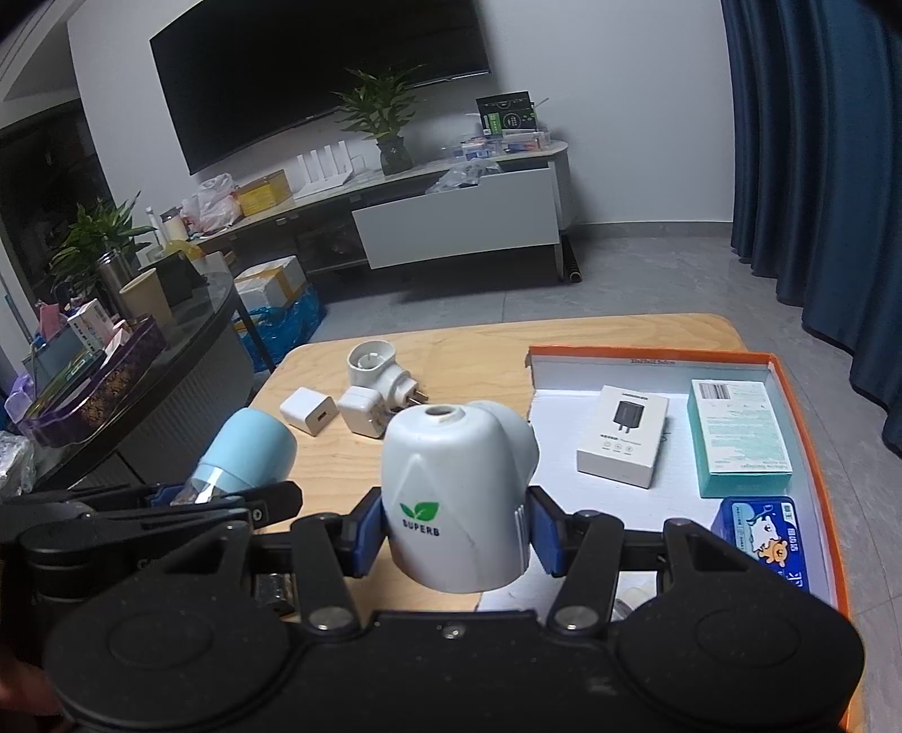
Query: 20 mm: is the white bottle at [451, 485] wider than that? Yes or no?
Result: Yes
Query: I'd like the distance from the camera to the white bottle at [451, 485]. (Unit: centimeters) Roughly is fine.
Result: 11 cm
